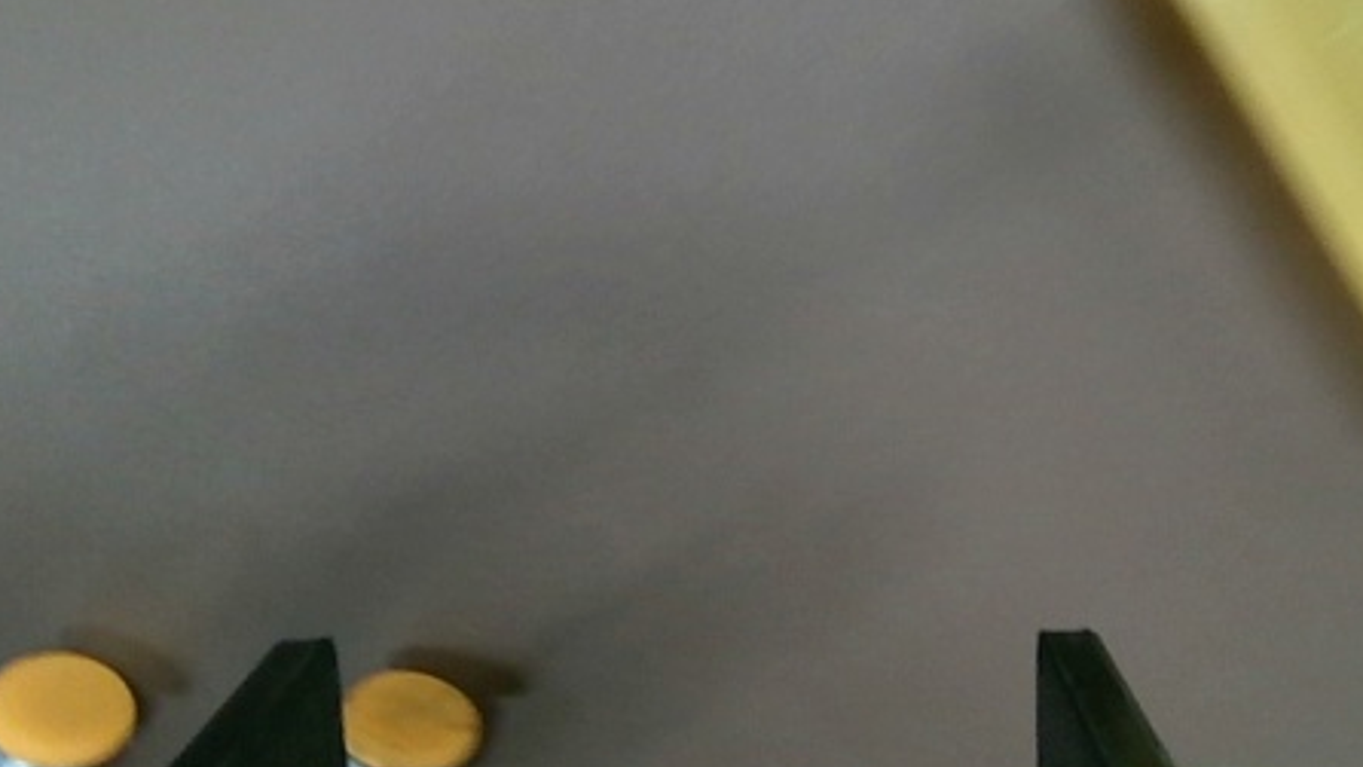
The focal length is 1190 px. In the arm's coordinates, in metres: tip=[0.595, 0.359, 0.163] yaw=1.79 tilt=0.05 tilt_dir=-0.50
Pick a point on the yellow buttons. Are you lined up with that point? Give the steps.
Yellow buttons: at (56, 722)
Going straight down, the gripper lands at: (741, 352)
Error right in the image ≈ -0.185 m
Error up in the image ≈ -0.094 m
Image right, in the arm's axes = (cos(yaw), sin(yaw)) = (cos(1.79), sin(1.79)) = (-0.217, 0.976)
Image up, in the arm's axes = (-sin(yaw), cos(yaw)) = (-0.976, -0.217)
Move = error right * image right + error up * image up = -0.185 * (-0.217, 0.976) + (-0.094) * (-0.976, -0.217) = (0.132, -0.160) m
New position = tip + move = (0.595, 0.359) + (0.132, -0.160) = (0.727, 0.199) m
Length of the move = sqrt(0.132^2 + (-0.160)^2) = 0.207 m
Lined up (within 0.02 m)? 0.207 >= 0.02, so no
